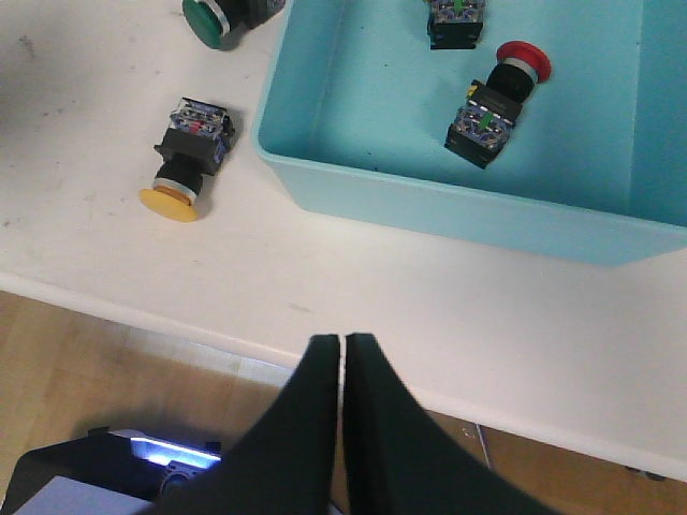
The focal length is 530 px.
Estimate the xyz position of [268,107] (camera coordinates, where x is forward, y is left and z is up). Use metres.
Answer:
(0.278, 0.037, 0.072)

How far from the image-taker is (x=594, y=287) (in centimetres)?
34.5

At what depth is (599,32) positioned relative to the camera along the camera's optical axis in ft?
1.264

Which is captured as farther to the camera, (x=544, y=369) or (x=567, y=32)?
(x=567, y=32)

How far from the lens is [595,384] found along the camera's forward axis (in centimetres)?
33.0

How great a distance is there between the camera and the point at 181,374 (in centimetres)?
102.3

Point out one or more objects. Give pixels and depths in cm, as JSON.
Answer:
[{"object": "loose yellow button", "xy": [185, 149], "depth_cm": 34.8}]

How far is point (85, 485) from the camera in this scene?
2.613ft

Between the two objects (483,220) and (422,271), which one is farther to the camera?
(422,271)

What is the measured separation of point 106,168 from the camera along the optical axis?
37.9 cm

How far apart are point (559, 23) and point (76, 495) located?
842mm

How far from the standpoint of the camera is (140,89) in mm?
395

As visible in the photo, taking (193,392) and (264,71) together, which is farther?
(193,392)

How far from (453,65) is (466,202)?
0.156 metres

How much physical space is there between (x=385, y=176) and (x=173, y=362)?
880 millimetres

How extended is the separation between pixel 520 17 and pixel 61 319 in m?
1.005

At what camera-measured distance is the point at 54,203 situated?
37.3 cm

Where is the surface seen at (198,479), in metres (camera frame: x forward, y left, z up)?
(0.063, 0.017, -0.028)
